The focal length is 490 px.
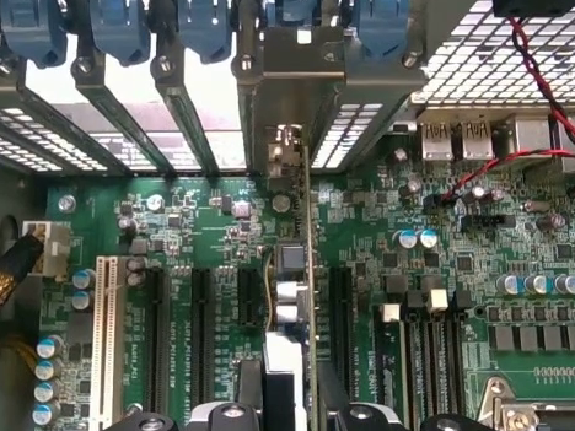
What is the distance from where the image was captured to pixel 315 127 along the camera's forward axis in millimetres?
157

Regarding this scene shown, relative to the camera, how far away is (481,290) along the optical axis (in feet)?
0.738

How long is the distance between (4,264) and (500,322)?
0.204m

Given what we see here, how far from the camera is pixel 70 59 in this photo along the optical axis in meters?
0.116

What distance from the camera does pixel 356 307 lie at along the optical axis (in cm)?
22.1

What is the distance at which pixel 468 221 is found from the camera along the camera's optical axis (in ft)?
0.744

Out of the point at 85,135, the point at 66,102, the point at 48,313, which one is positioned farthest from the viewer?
the point at 48,313

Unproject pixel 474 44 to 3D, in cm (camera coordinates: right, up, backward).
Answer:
(5.6, 5.1, -14.7)

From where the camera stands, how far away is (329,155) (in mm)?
193

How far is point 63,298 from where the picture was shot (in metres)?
0.212

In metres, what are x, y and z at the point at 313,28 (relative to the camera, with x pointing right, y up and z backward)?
(0.006, 0.046, -0.118)

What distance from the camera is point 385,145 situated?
0.746 ft

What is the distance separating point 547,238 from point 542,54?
104mm

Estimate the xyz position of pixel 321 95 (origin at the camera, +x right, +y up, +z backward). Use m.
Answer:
(0.009, 0.032, -0.130)

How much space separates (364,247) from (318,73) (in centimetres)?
12.0

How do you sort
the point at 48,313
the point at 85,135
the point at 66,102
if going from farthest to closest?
the point at 48,313
the point at 85,135
the point at 66,102

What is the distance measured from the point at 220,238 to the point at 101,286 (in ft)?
0.185

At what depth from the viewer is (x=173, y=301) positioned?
216 mm

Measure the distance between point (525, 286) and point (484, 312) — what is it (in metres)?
0.022

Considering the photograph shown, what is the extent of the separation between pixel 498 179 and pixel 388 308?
83mm

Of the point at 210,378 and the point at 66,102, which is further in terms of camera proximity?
the point at 210,378

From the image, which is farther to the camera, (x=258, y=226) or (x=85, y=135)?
(x=258, y=226)
